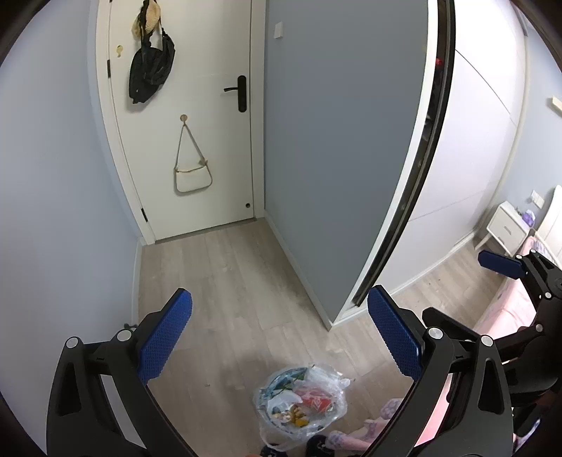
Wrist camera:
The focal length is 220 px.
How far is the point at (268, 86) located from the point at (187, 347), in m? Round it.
1.44 metres
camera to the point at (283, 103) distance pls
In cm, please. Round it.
92 centimetres
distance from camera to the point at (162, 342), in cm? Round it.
7 centimetres
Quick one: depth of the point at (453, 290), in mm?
1154 millimetres
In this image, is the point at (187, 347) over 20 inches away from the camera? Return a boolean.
True
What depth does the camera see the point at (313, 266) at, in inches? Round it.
42 inches
